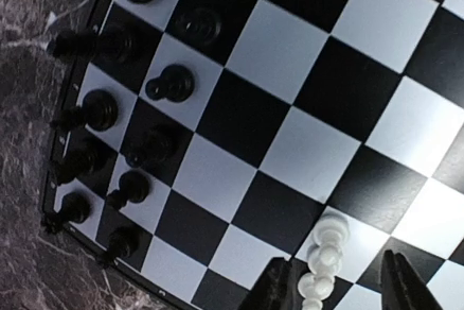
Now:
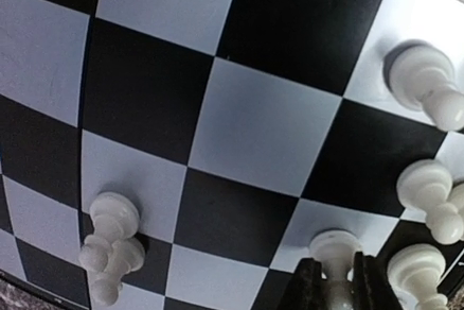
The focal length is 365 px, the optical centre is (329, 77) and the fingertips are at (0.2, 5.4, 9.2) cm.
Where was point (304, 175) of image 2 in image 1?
[453, 247]
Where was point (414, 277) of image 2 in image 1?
out of view
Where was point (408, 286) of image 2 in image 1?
out of view
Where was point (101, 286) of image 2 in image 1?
[314, 304]
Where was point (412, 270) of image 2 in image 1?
out of view
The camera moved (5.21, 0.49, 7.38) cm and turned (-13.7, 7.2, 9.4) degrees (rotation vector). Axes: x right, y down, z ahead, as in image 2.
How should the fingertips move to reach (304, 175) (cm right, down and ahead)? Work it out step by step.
Match in image 1: (453, 247)
Lens distortion: too large to triangulate
Depth ~ 9.4 cm
Right of the camera = (x - centre x) * depth / focal length = (304 - 329) * 9.4 / 365 = -0.6 cm
Down from the camera = (y - centre y) * depth / focal length = (175 - 77) * 9.4 / 365 = 2.5 cm
Offset = (right, down, depth) - fingertips = (-0.6, 2.5, 9.4) - (0.2, 5.4, 9.2) = (-0.8, -2.9, 0.2) cm
If I closed now, would that point be between the fingertips? no
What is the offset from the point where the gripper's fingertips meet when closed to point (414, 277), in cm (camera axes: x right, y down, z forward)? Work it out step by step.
Match in image 1: out of view, so can't triangulate
Depth ~ 10.0 cm
Right of the camera ~ 2.6 cm
Down from the camera ~ 6.2 cm
Offset = (right, down, depth) - fingertips = (2.6, 6.2, 10.0) - (0.2, 5.4, 9.2) = (2.4, 0.8, 0.8) cm
If I closed now, would that point be between the fingertips? maybe
